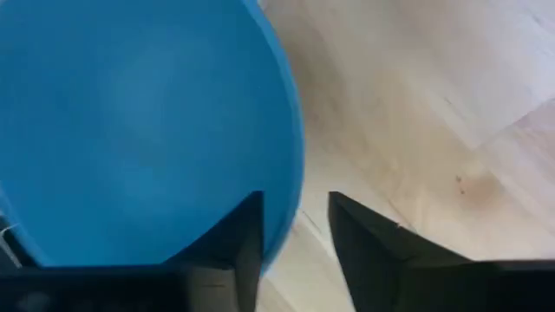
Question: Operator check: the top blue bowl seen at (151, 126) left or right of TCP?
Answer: Left.

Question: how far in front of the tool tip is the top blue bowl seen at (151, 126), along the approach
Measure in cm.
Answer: 6.2 centimeters.

